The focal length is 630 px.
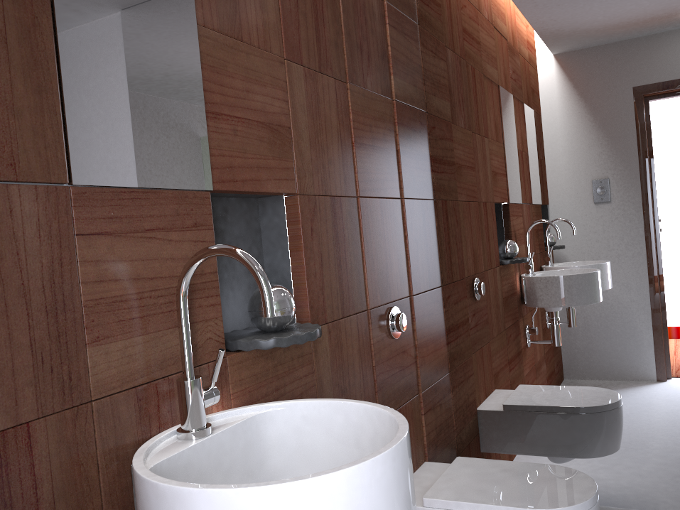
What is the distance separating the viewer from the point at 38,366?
86 cm

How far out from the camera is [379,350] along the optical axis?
180 cm

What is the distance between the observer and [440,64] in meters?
2.25

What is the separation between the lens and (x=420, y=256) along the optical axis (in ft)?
6.97

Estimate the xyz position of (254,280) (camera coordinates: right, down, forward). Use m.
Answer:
(-0.20, 0.06, 1.50)

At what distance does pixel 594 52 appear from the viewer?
2.01m

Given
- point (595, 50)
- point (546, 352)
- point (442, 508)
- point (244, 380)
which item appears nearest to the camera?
point (244, 380)

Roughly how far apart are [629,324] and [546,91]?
812 mm

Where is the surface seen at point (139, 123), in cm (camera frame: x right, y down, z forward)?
(-33, -22, 105)

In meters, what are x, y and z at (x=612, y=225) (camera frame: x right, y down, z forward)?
(0.88, -0.10, 2.02)

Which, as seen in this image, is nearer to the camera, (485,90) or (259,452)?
(259,452)

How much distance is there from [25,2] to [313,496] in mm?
770

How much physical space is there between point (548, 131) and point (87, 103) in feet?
5.18

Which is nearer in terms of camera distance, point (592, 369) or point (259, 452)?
point (259, 452)

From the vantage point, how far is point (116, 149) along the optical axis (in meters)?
1.00

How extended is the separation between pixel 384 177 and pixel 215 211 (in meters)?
0.69

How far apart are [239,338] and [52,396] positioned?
45 centimetres

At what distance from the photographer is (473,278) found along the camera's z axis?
225 centimetres

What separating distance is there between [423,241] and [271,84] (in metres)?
0.93

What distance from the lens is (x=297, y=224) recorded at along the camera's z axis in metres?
1.49

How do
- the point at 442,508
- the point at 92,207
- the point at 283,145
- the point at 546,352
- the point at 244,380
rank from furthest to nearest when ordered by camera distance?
the point at 546,352
the point at 442,508
the point at 283,145
the point at 244,380
the point at 92,207

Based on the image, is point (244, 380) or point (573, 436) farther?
point (573, 436)

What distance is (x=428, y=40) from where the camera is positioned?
89.2 inches
